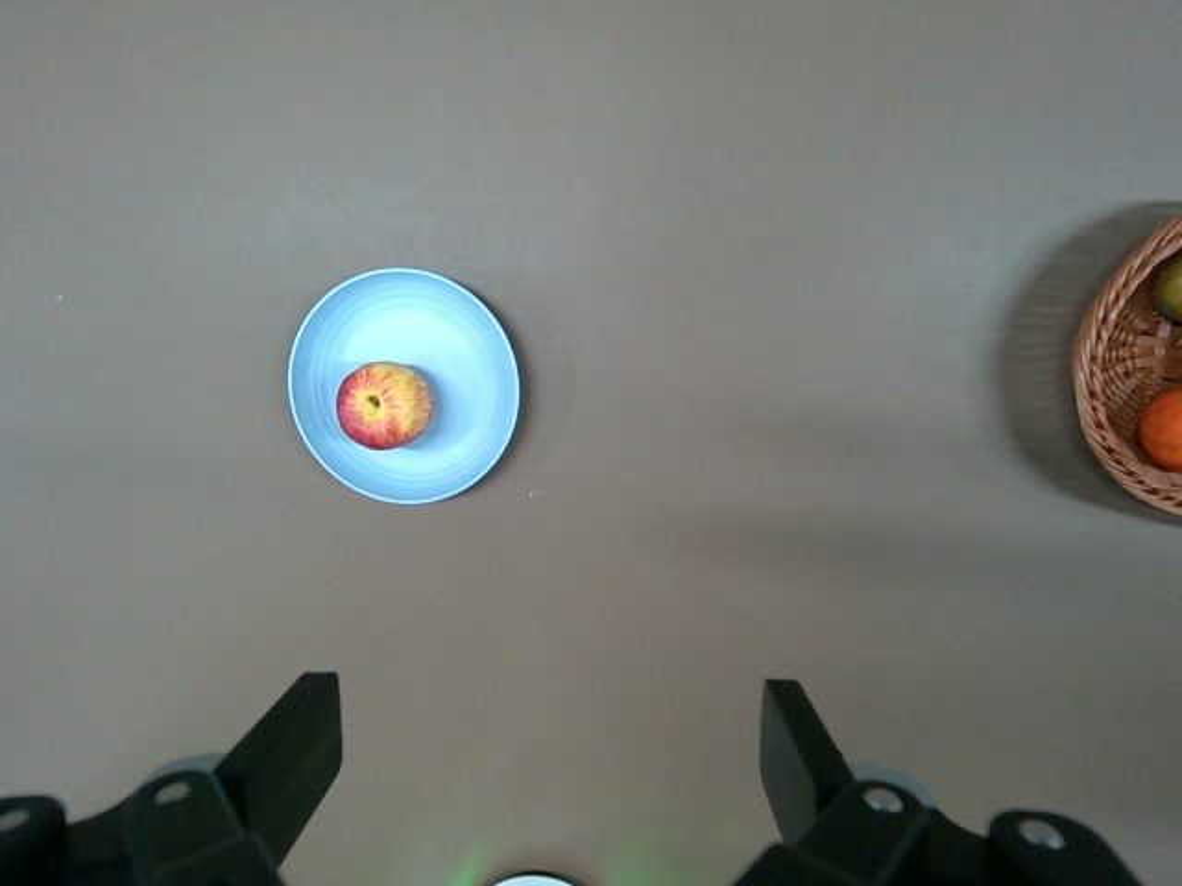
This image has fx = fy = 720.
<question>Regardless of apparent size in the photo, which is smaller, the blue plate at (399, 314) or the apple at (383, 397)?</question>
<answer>the apple</answer>
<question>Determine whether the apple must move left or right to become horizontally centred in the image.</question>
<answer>right</answer>
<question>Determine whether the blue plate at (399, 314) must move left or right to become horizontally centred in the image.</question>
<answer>right</answer>
